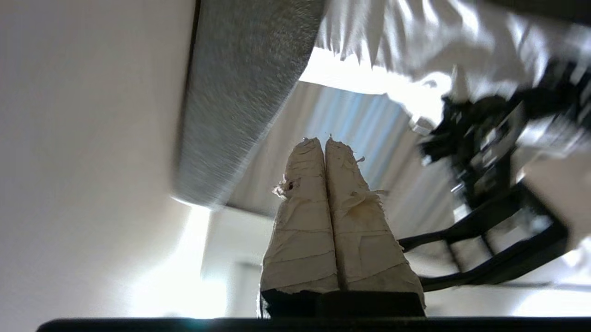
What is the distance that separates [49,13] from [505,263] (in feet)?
1.856

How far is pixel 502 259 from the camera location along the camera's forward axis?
0.365 m

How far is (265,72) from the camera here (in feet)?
2.374

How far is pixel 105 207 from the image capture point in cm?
53.1

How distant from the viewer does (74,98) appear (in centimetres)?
35.5

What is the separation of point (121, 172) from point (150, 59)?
216 millimetres

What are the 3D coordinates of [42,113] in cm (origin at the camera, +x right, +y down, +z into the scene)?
(-26.9, -5.8, 30.9)

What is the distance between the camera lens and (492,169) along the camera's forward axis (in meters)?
0.661

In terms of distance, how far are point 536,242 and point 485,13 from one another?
556 mm

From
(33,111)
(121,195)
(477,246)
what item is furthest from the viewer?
(121,195)

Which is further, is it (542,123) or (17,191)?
(542,123)

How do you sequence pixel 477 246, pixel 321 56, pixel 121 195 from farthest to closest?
pixel 321 56
pixel 121 195
pixel 477 246

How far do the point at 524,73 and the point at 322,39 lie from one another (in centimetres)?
50.4

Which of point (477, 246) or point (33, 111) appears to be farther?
point (477, 246)

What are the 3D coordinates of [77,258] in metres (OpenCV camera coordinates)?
(-0.364, 0.149, 0.488)

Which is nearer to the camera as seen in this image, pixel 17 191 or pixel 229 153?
pixel 17 191

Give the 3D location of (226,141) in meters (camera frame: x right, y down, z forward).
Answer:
(-0.204, -0.078, 0.856)

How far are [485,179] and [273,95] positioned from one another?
0.540 m

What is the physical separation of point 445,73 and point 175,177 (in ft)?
2.731

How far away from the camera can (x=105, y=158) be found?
48.0 centimetres

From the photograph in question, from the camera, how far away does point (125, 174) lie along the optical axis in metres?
0.580

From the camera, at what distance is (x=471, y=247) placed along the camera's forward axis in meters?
0.421

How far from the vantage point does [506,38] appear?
0.687m
